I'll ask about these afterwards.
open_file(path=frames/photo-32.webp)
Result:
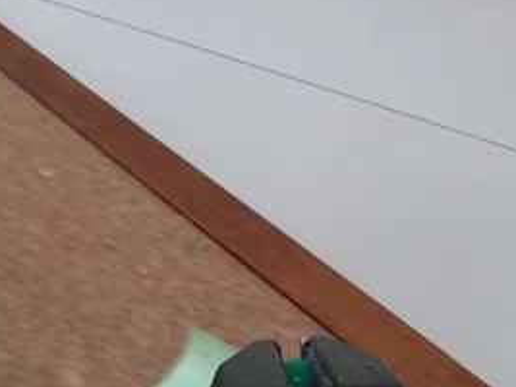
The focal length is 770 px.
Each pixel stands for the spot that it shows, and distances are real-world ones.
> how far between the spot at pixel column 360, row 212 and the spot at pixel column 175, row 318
roughly 8.4 cm
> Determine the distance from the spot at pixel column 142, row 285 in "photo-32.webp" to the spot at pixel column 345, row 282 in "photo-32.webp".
roughly 6.0 cm
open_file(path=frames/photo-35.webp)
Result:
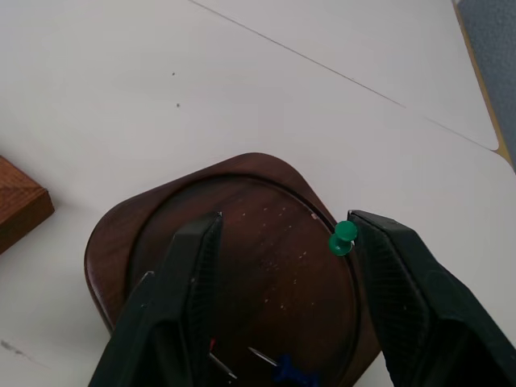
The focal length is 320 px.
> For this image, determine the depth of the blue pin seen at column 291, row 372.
roughly 10.6 cm
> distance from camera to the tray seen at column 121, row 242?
roughly 9.8 cm
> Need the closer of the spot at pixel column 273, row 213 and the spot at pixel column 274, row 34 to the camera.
the spot at pixel column 273, row 213
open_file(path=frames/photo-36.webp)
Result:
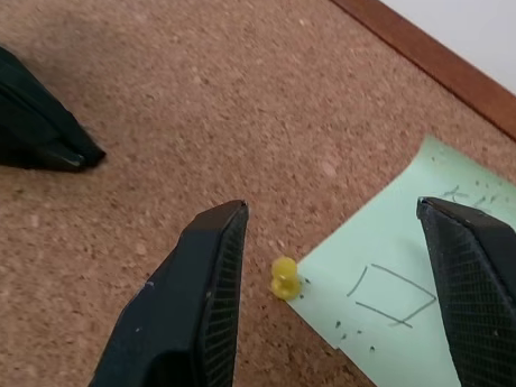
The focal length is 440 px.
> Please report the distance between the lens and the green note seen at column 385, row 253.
roughly 12.7 cm
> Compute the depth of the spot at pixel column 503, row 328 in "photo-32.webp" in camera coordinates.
roughly 22.6 cm
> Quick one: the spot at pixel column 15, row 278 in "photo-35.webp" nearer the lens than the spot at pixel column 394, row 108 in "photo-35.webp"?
yep
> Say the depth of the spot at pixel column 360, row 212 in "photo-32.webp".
roughly 26.2 cm
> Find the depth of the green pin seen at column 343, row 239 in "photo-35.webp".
roughly 10.4 cm
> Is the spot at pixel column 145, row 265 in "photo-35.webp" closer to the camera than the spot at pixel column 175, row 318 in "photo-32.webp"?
yep
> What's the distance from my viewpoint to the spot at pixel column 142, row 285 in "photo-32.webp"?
roughly 21.6 cm
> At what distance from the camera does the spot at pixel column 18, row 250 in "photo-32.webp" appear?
roughly 22.2 cm
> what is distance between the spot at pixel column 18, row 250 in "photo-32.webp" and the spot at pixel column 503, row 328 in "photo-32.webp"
roughly 14.7 cm
